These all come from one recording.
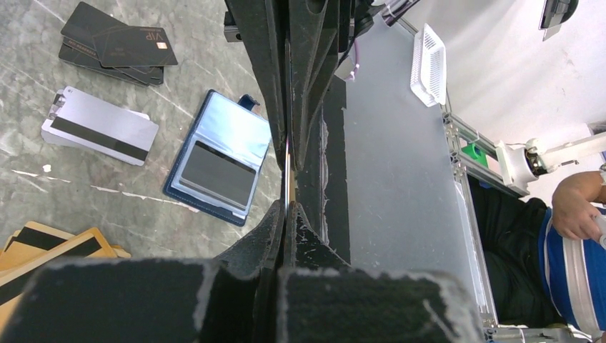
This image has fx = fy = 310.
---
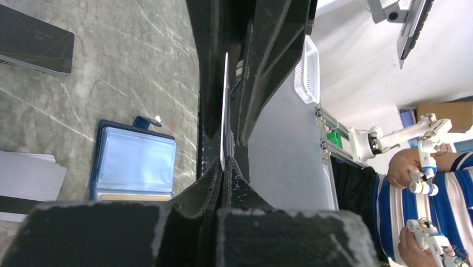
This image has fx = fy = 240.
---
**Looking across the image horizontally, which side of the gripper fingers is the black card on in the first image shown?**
Left

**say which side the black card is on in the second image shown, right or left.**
Left

